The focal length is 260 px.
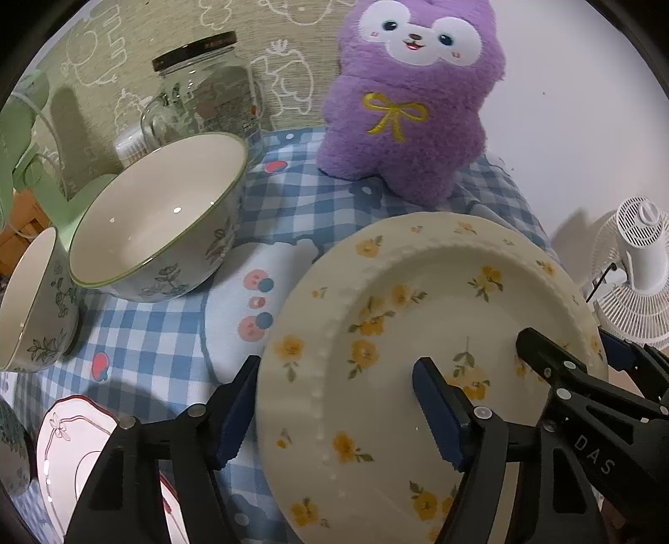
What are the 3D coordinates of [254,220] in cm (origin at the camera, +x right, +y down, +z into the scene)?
(-6.3, -5.4, 18.2)

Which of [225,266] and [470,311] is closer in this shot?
[470,311]

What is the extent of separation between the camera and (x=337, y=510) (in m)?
0.070

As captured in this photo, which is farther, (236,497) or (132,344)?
(132,344)

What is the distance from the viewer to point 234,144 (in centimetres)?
12.2

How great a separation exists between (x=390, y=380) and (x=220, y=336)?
0.097 meters

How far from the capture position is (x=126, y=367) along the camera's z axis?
0.406 feet

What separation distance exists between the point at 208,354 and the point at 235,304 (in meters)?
0.035

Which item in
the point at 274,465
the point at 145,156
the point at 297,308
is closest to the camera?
the point at 274,465

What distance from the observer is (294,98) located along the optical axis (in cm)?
21.5

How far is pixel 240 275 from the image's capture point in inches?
6.23

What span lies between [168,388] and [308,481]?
0.330 ft

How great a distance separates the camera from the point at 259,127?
0.643 feet

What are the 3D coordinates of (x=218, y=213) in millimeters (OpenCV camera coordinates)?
(-51, -34, 98)

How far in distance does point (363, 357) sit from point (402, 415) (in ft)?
0.114

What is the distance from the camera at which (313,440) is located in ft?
0.282

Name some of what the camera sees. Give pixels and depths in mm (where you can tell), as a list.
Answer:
- cream plate (417, 267): 132 mm
- large floral bowl (159, 222): 146 mm
- glass jar (209, 87)
- white red-rimmed plate (75, 444)
- blue checked tablecloth (159, 334): 137 mm
- purple plush toy (410, 96): 127 mm

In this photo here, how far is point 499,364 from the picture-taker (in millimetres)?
122
